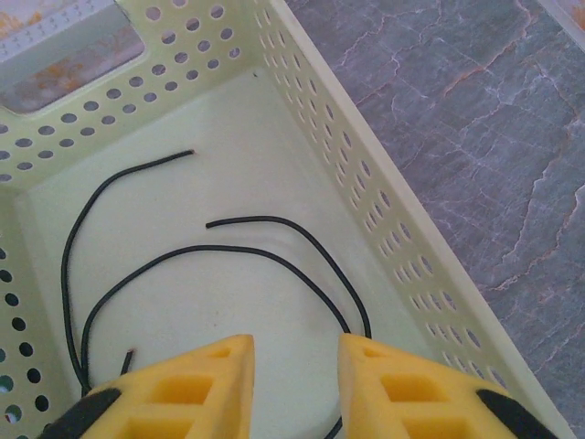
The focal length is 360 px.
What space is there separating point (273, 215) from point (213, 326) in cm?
7.3

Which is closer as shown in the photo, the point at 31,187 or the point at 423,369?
the point at 423,369

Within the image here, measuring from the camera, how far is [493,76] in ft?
0.735

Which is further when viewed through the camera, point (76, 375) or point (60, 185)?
point (60, 185)

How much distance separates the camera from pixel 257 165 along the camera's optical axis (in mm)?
222

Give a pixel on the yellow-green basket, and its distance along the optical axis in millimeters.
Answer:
(366, 183), 155 millimeters

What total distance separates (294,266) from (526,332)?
129mm

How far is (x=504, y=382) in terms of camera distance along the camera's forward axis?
121mm

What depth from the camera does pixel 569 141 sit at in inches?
8.23

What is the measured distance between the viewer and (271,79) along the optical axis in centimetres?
22.5

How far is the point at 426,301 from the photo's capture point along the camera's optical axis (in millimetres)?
156

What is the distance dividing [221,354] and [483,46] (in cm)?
24.9

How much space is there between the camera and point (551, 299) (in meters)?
0.190

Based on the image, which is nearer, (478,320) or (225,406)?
(225,406)

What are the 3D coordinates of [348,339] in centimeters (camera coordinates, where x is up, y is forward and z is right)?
(-2.9, 8.4, 1.2)

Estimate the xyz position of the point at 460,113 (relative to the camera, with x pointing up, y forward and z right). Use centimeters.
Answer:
(6.4, 22.1, 10.2)

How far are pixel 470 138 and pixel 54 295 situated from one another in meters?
0.271

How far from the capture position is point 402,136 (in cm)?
22.1
